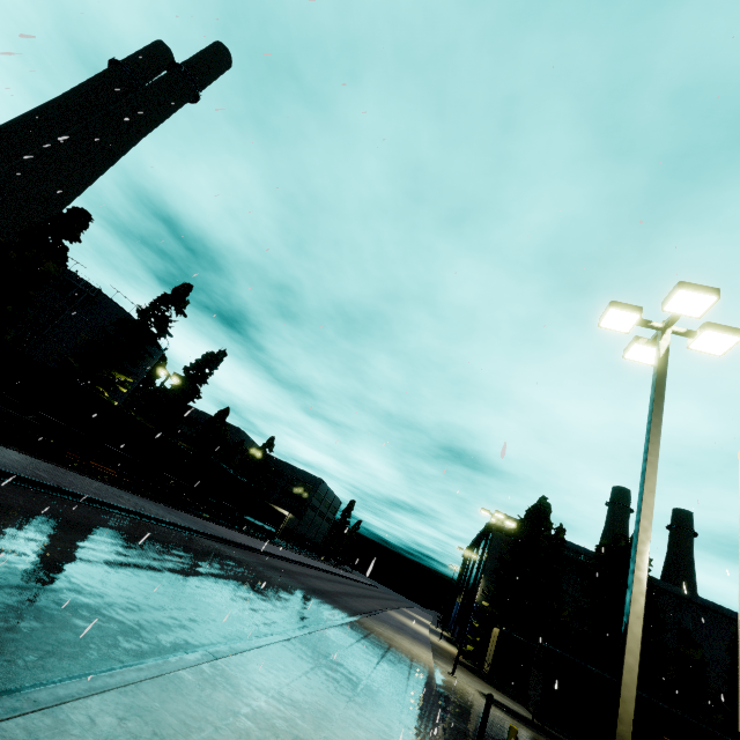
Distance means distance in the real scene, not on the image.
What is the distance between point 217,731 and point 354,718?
14.0ft

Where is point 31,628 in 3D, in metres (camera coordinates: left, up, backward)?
(5.36, -4.10, -5.86)

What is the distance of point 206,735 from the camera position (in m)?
5.04

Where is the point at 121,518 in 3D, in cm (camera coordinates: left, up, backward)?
(1174, -703, -1752)

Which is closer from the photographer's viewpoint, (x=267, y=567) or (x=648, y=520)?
(x=648, y=520)

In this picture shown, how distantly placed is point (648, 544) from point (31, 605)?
10.5 m

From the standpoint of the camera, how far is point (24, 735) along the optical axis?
11.9ft

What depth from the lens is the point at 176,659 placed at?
6.57 meters

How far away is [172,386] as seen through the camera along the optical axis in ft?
140

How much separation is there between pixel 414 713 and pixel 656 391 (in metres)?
11.0

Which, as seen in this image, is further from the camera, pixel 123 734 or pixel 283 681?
pixel 283 681

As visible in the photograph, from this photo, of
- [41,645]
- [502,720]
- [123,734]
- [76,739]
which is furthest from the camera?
[502,720]

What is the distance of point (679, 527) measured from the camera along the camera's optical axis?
50.2 meters

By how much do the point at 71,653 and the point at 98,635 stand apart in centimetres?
102

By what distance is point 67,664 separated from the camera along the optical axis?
5.48 meters

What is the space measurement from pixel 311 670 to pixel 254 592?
8313 millimetres

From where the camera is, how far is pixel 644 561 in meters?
5.87

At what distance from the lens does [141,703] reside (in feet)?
16.4

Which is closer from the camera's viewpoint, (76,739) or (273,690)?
(76,739)

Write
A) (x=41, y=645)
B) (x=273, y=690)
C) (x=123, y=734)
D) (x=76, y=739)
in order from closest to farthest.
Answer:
1. (x=76, y=739)
2. (x=123, y=734)
3. (x=41, y=645)
4. (x=273, y=690)

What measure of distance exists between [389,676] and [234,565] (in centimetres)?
1118

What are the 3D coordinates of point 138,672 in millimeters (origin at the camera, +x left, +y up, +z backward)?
(3507, -4574, -5598)

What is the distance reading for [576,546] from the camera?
145 feet
